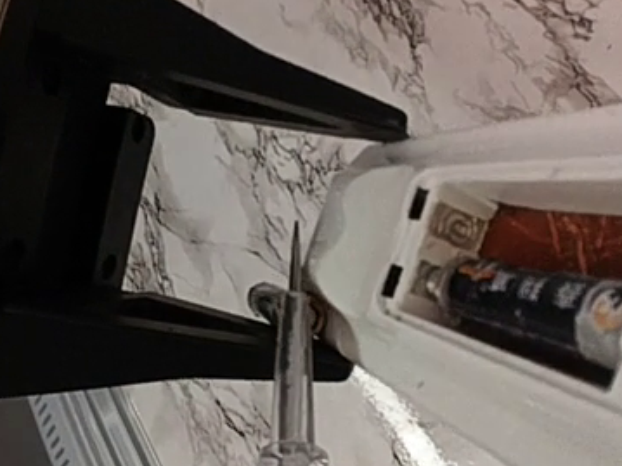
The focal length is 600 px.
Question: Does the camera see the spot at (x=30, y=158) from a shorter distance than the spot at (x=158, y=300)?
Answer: Yes.

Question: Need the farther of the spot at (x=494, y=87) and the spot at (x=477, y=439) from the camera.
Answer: The spot at (x=494, y=87) lies farther out.

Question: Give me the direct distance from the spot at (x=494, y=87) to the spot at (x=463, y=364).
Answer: ~22.8 centimetres

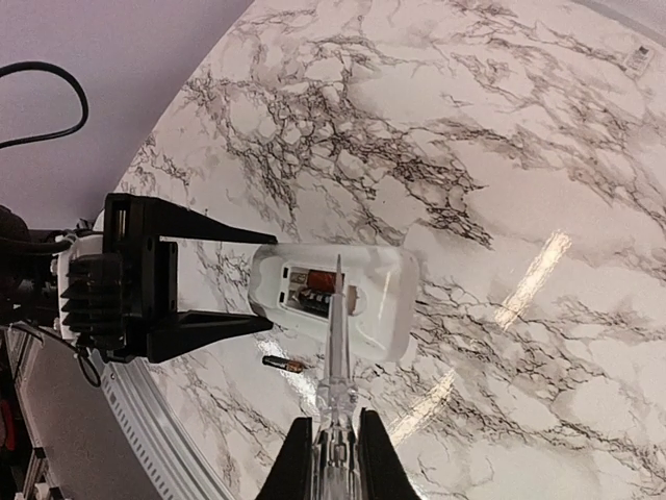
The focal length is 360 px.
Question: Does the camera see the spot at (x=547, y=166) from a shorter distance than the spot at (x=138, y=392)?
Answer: Yes.

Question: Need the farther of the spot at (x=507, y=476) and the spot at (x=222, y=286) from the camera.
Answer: The spot at (x=222, y=286) lies farther out.

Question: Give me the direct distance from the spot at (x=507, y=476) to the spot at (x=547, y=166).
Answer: ~27.4 centimetres

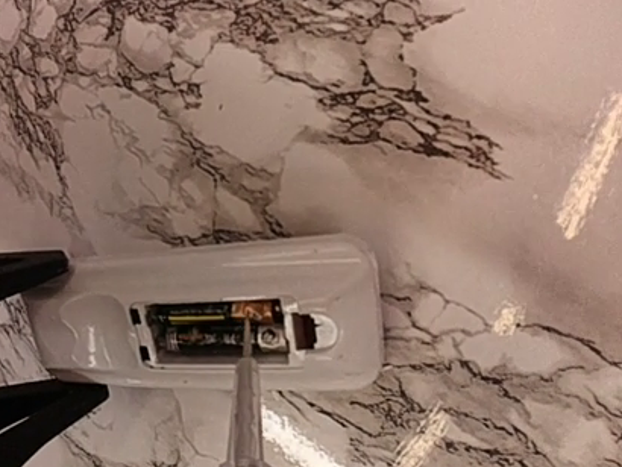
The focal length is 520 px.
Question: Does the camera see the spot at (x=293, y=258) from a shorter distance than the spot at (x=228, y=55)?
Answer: Yes.

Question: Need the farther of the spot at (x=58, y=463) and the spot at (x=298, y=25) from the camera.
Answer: The spot at (x=58, y=463) lies farther out.

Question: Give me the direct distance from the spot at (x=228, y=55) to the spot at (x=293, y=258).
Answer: ~10.0 centimetres

